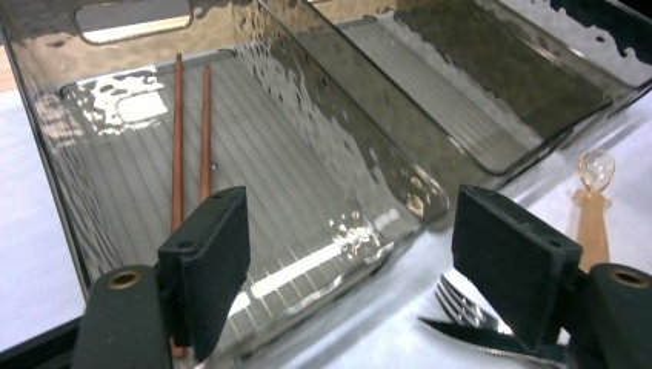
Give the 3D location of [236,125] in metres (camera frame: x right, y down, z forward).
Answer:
(-0.073, -0.049, 0.272)

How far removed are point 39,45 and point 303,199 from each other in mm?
217

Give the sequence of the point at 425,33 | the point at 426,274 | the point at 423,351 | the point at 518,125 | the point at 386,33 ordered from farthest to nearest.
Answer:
the point at 386,33 > the point at 425,33 > the point at 518,125 > the point at 426,274 > the point at 423,351

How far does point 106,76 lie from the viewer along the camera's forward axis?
0.913ft

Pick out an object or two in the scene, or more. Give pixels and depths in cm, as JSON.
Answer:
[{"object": "orange-handled spoon", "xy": [594, 208], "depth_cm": 27.1}, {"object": "fork", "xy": [463, 305], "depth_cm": 21.4}]

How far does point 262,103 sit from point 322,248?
14.1 cm

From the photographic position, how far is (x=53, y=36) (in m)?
0.236

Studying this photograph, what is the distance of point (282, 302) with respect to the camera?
199mm

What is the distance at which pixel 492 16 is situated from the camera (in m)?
0.291

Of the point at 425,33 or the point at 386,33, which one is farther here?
the point at 386,33

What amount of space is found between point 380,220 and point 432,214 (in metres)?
0.066

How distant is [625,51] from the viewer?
35.1cm

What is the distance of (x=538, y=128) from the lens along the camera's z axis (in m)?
0.293

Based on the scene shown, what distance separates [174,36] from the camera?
11.27 inches

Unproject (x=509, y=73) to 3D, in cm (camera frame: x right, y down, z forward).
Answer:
(16.5, -10.0, 29.7)

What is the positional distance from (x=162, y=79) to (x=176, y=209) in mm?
139

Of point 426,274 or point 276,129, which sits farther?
point 276,129

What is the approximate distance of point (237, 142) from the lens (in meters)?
0.262
